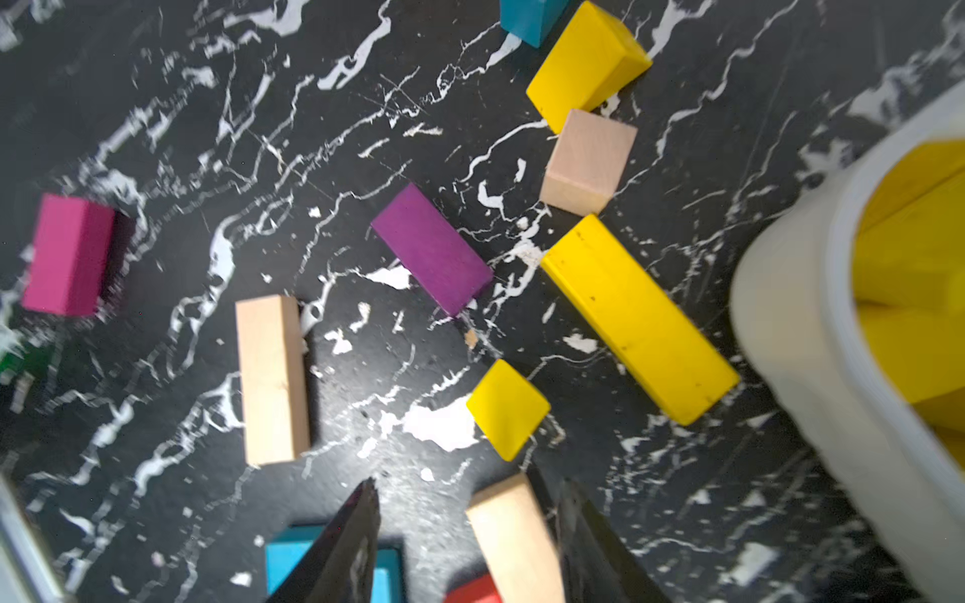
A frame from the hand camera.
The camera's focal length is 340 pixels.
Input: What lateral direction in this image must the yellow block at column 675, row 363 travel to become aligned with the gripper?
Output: left
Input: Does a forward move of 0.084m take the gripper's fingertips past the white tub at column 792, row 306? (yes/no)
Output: yes
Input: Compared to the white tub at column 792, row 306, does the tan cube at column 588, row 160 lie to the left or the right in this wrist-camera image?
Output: left
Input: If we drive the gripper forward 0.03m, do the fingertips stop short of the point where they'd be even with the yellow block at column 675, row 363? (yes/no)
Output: yes
